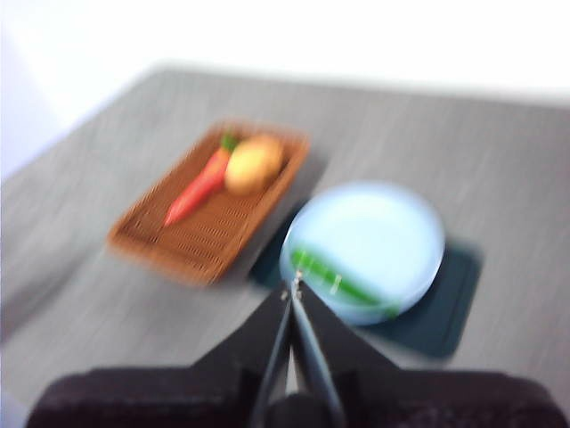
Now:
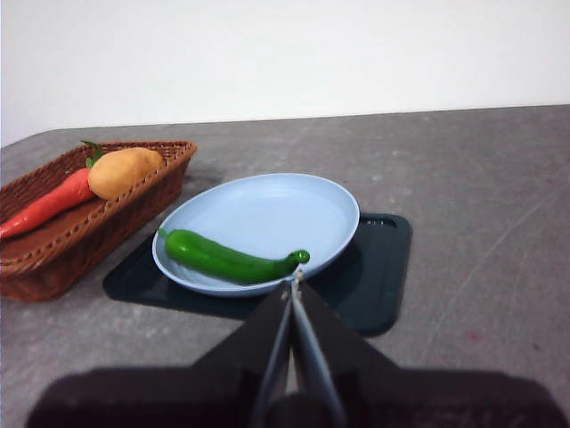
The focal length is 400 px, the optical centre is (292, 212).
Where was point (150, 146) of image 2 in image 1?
[271, 136]
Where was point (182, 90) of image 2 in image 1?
[290, 45]
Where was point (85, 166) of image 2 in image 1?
[220, 148]
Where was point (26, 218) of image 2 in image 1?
[186, 202]
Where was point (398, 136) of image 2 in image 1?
[496, 133]
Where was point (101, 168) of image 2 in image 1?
[238, 165]
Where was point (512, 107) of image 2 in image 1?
out of view
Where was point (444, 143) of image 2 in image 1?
[539, 152]
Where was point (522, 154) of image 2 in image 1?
out of view
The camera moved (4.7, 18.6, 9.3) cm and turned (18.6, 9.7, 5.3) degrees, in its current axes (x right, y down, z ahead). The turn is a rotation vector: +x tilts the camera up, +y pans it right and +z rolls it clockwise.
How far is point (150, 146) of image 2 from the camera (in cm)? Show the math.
In image 1: (271, 136)
Lens distortion: small
Corrected for the turn = (271, 136) rotated by (-18.6, -9.7, -5.3) degrees = (201, 273)
Disparity in y = 273 − 146 = 127 px
Pixels from centre = 273 − 212 = 61 px
Depth = (focal length × move down − pixels from centre × move ahead) / disparity = (400 × 18.6 − 61 × 9.3) / 127 = (7440 − 567.3) / 127 = 6872.7 / 127 = 54.1 cm
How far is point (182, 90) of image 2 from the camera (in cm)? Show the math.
In image 1: (290, 45)
Lens distortion: small
Corrected for the turn = (290, 45) rotated by (-18.6, -9.7, -5.3) degrees = (215, 186)
Disparity in y = 186 − 90 = 96 px
Pixels from centre = 186 − 212 = -26 px
Depth = (focal length × move down − pixels from centre × move ahead) / disparity = (400 × 18.6 − (-26) × 9.3) / 96 = (7440 − (-241.8)) / 96 = 7681.8 / 96 = 80.0 cm
